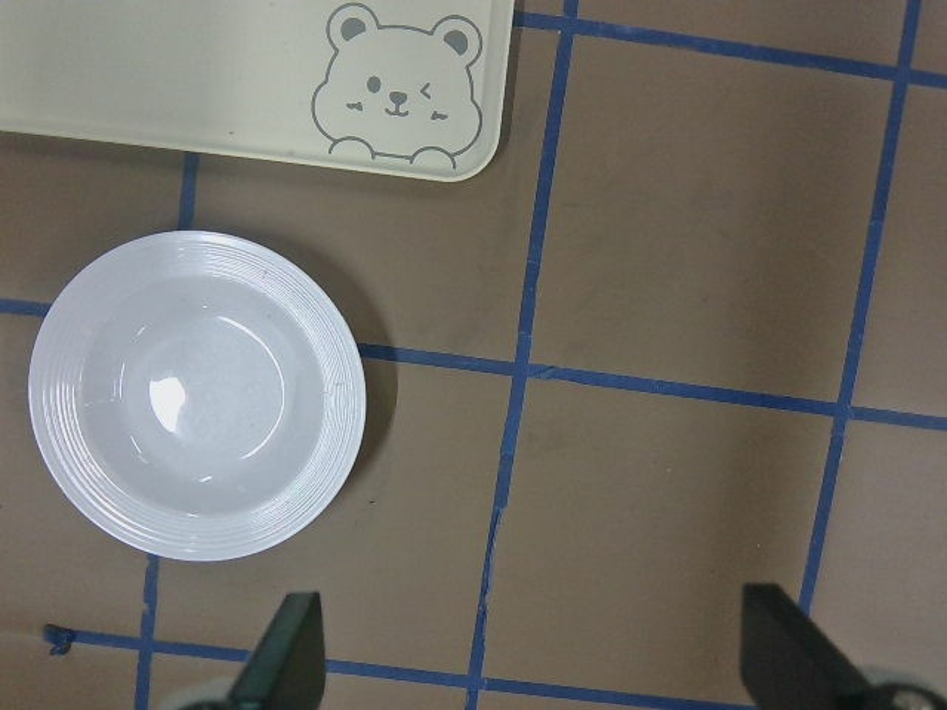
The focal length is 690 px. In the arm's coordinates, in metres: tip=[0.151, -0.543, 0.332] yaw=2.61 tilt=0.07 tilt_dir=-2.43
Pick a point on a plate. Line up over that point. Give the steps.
Plate: at (199, 380)
Where the gripper would land: (483, 416)
Offset right in the picture ≈ -0.199 m
Offset up in the picture ≈ 0.030 m
Picture right, in the arm's axes = (cos(yaw), sin(yaw)) = (cos(2.61), sin(2.61)) = (-0.862, 0.507)
Picture up, in the arm's axes = (-sin(yaw), cos(yaw)) = (-0.507, -0.862)
Move = offset right * picture right + offset up * picture up = -0.199 * (-0.862, 0.507) + 0.030 * (-0.507, -0.862) = (0.156, -0.127) m
Goal = tip + move = (0.151, -0.543) + (0.156, -0.127) = (0.307, -0.670) m
Distance to move = sqrt(0.156^2 + (-0.127)^2) = 0.201 m
Lined up before moving (within 0.02 m)? 0.201 >= 0.02, so no
